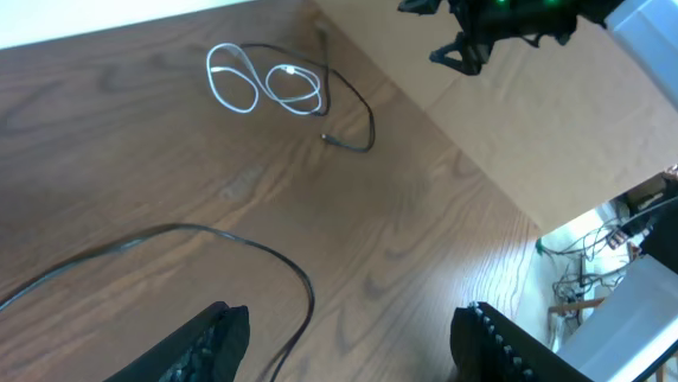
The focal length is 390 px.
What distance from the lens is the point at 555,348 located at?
80.90 inches

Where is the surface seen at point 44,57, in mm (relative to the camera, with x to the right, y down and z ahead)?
(-380, -172, 503)

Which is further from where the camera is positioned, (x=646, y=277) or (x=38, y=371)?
(x=38, y=371)

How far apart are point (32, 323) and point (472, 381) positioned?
1.383ft

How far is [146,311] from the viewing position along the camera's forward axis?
411 millimetres

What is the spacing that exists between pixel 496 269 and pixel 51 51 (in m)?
0.793

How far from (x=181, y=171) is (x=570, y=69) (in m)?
0.704

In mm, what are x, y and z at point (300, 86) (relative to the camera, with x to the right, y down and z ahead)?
(-72, -198, 727)

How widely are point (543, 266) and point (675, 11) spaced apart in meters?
2.428

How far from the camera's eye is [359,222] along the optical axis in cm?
62.5

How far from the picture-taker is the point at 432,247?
2.226ft

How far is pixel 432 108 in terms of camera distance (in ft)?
2.920

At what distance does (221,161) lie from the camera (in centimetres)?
55.4

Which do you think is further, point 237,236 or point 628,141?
point 628,141

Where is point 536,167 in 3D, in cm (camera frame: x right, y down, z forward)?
(43.3, -5.1, 82.7)

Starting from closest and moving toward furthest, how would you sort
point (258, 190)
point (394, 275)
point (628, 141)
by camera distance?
point (258, 190) < point (394, 275) < point (628, 141)

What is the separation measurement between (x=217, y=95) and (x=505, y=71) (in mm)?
561

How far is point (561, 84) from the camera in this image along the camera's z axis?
0.727 metres

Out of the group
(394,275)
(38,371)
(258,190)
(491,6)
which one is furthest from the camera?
(394,275)

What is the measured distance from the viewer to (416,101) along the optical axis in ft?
2.960

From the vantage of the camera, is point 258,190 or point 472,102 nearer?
point 258,190

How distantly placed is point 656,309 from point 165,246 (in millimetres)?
493

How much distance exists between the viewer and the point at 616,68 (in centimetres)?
66.8
